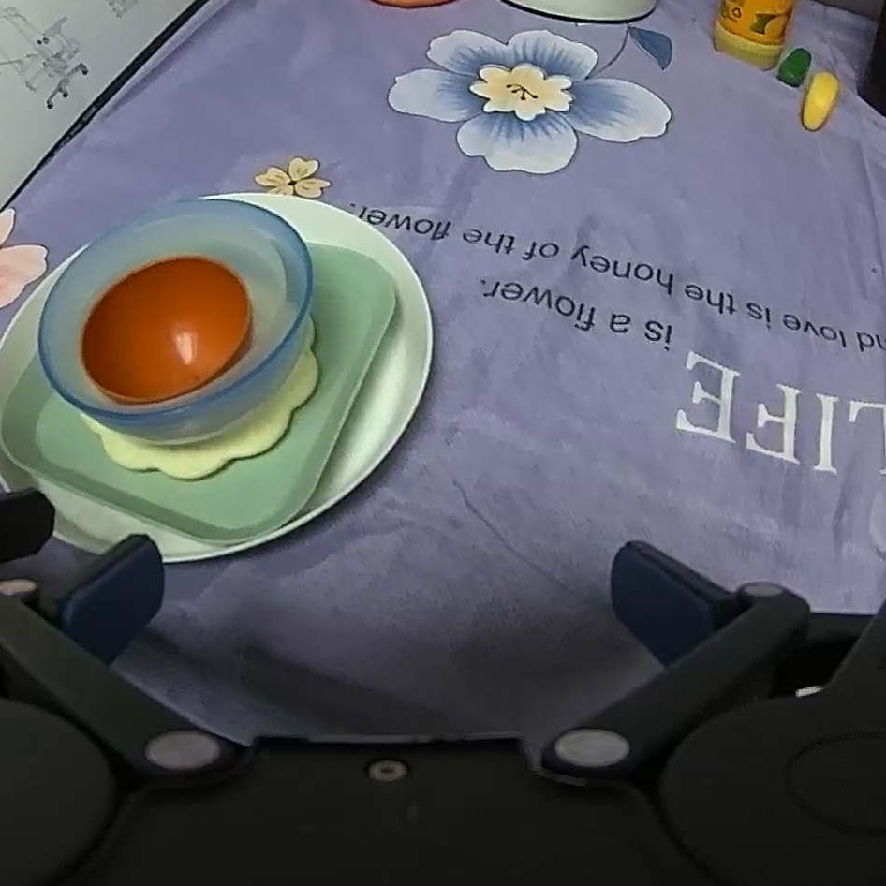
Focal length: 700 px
(1) Looking through the camera, how would the white plate at (392,391) have to move, left/right, up/down and forward/back, to end up at the blue-rimmed bowl at (236,234)?
[1] left: 6 cm, up: 6 cm, forward: 0 cm [2] left: 6 cm, down: 6 cm, forward: 0 cm [3] right: 6 cm, down: 6 cm, forward: 0 cm [4] right: 6 cm, up: 6 cm, forward: 0 cm
Solution: [1] left: 6 cm, up: 6 cm, forward: 0 cm
(2) Estimate the width of the blue-rimmed bowl at (236,234): is it below 20 cm?
[1] No [2] Yes
Solution: [2] Yes
